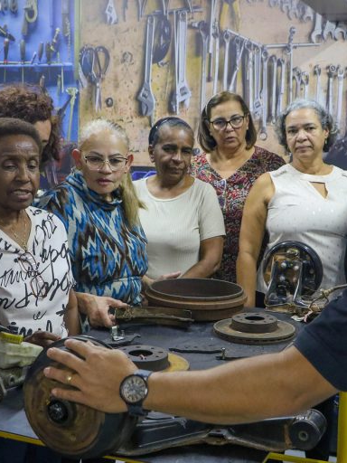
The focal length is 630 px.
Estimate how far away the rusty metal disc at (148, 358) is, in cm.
188.4
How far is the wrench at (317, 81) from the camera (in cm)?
456.2
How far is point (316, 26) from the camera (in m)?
4.535
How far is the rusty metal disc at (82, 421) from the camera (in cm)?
145.1
